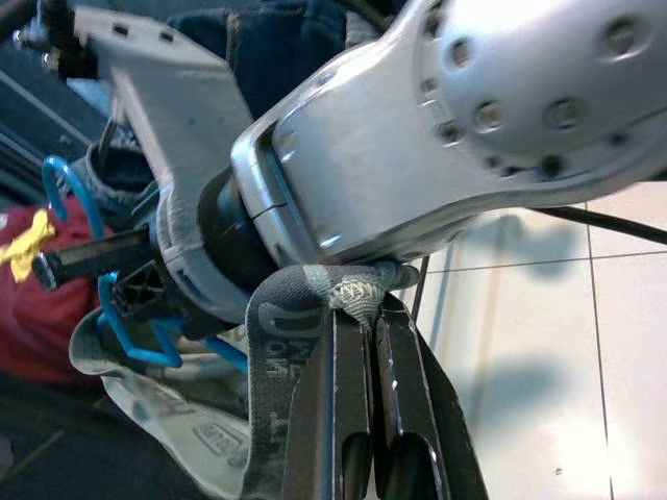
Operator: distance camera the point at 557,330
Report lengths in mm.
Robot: 841 millimetres
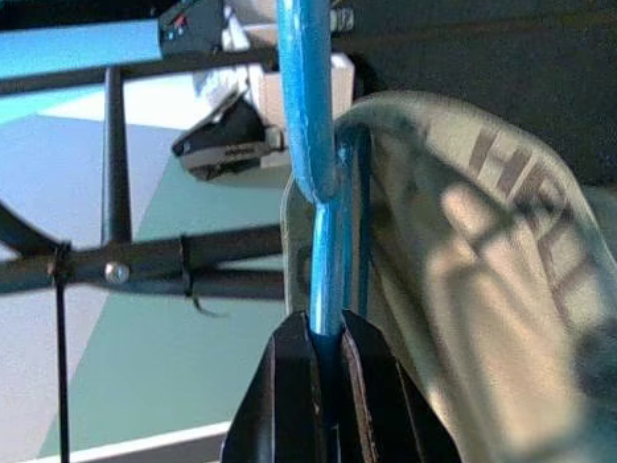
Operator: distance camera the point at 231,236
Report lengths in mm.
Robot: 256 millimetres
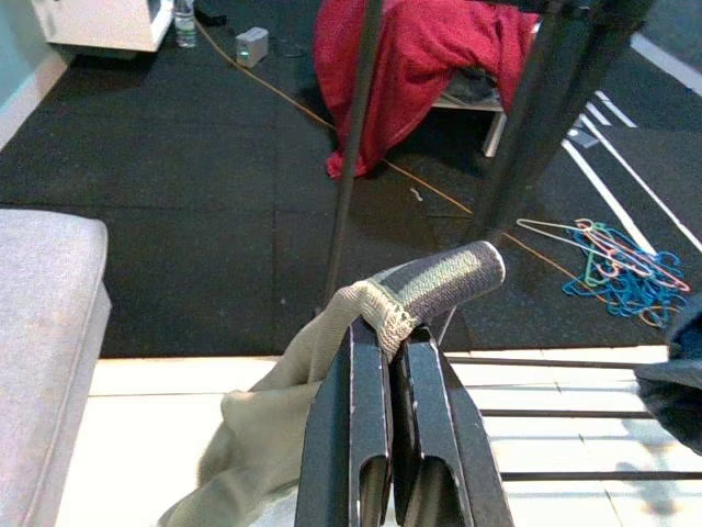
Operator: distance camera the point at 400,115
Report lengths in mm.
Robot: 1157 millimetres
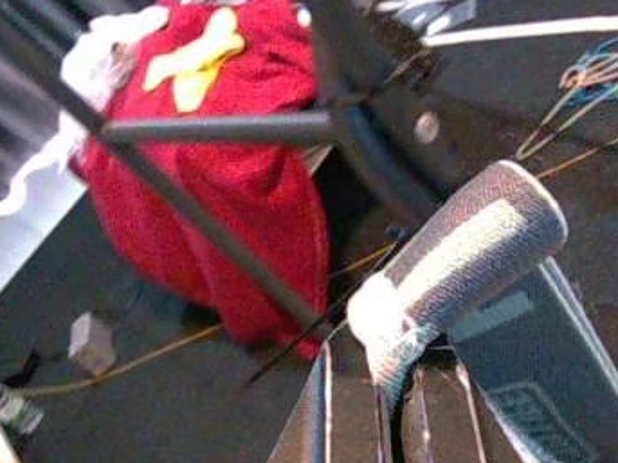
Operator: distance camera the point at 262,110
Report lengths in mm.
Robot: 1363 millimetres
